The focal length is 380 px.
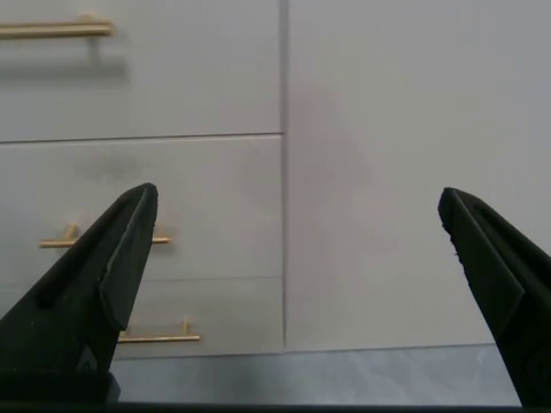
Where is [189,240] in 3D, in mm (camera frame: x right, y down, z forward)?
(-101, 40, 439)

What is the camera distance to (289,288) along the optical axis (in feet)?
1.711

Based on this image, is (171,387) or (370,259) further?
(171,387)

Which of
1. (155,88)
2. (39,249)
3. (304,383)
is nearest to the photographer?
(155,88)

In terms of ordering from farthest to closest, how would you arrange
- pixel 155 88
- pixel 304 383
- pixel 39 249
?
1. pixel 304 383
2. pixel 39 249
3. pixel 155 88

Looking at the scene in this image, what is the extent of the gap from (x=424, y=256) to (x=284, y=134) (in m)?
0.269

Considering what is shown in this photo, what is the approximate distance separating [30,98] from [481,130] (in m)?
0.398

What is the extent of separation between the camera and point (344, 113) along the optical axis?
1.064ft

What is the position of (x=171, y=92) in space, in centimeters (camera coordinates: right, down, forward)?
(-8.6, -9.4, 30.4)

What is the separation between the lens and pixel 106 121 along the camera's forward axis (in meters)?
0.321

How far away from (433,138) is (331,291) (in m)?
0.272

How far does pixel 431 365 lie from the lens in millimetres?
697

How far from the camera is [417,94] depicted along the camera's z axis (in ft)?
1.026

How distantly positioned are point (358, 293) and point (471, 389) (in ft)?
1.099

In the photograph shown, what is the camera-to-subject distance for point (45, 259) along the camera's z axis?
17.96 inches

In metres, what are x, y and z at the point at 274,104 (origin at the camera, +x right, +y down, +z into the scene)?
(-0.001, -0.086, 0.316)

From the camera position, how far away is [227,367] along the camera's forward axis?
0.712 m

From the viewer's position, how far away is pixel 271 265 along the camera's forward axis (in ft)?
1.580

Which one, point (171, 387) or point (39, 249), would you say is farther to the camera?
point (171, 387)

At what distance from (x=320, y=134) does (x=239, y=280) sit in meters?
0.249

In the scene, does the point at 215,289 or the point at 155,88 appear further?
the point at 215,289

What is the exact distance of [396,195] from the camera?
1.314 feet

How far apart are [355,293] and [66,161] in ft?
1.324
